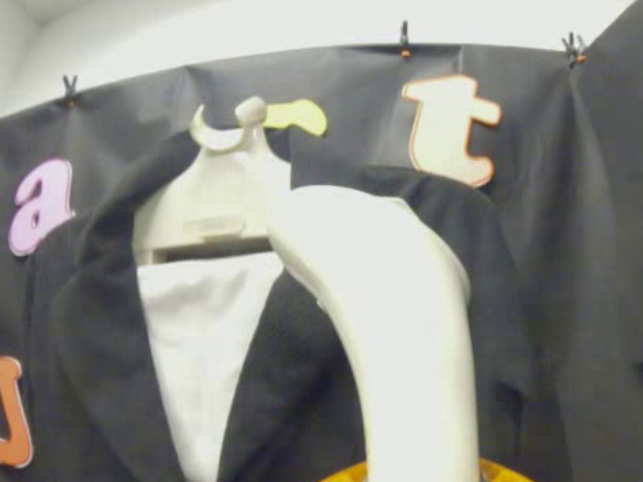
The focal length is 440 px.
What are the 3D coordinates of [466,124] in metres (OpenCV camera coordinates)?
(0.272, -0.270, 0.807)

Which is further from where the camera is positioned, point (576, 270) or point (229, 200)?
point (576, 270)

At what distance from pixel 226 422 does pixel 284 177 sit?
201 mm

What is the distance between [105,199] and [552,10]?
114.3cm

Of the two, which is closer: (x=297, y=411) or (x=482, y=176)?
(x=297, y=411)

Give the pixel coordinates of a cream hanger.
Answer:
(215, 200)

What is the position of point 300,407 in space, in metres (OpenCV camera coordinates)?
(-0.016, 0.110, 0.241)

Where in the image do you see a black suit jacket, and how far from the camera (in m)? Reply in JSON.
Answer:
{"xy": [120, 403], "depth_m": 0.243}

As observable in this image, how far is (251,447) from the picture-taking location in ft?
0.767

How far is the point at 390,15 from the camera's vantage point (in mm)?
911

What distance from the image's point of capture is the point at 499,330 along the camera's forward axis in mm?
254

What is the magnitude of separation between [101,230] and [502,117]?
2.611 ft

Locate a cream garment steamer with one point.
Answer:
(403, 362)

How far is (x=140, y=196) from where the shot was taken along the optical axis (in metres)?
0.340

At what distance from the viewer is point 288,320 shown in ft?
0.836

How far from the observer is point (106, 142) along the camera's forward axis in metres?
0.845

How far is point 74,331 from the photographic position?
26.9 cm

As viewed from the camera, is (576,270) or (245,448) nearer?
(245,448)

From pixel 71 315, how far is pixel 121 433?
10.2 cm

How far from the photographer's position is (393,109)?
0.837 meters
